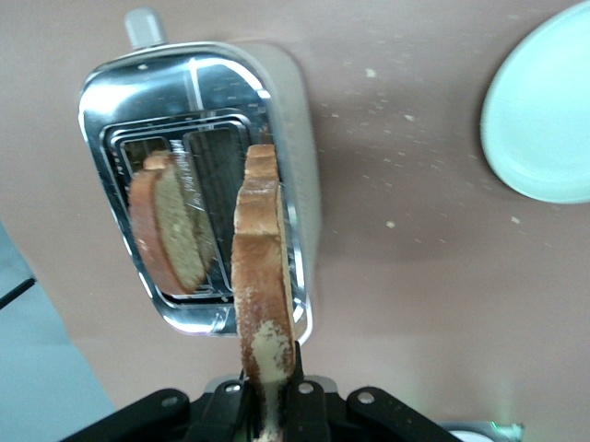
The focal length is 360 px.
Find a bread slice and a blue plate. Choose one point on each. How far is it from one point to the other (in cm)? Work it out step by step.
Bread slice: pixel (261, 281), depth ≈ 10.9 cm
Blue plate: pixel (536, 115), depth ≈ 37.8 cm
Offset in the image plane ≈ 29.7 cm
Depth offset = 37.8 - 10.9 = 26.9 cm
Distance = sqrt(offset in the image plane^2 + depth offset^2) = sqrt(29.7^2 + 26.9^2) = 40.1 cm
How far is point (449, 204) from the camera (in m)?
0.44
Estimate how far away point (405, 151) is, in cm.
41.8
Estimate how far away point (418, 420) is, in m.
0.10
